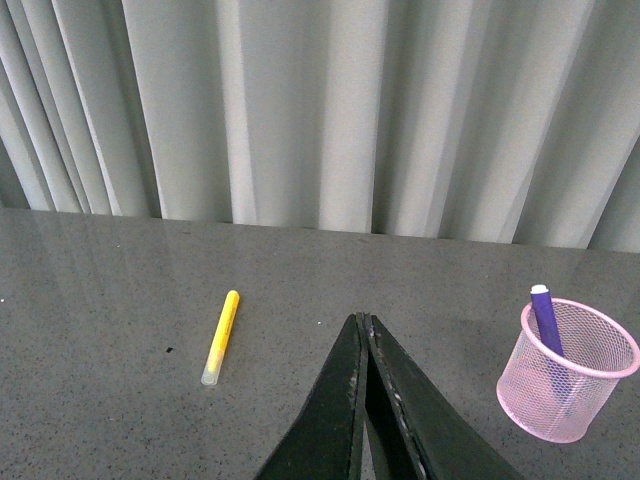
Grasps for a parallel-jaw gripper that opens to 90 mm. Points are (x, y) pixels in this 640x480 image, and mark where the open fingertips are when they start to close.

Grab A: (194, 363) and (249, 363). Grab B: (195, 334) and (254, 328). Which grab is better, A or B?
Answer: B

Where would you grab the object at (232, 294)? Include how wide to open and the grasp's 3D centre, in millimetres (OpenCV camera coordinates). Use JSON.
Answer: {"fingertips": [[208, 334], [239, 335]], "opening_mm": 35, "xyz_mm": [-106, 99, 444]}

